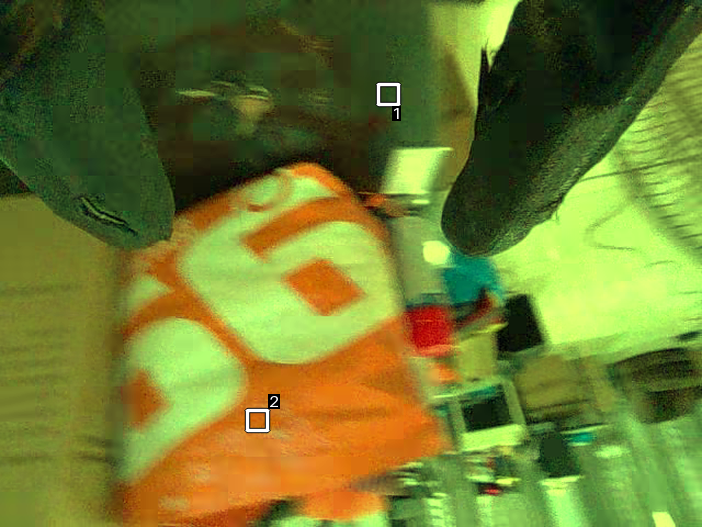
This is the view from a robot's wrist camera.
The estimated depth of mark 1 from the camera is 414 mm.
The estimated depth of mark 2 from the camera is 357 mm.
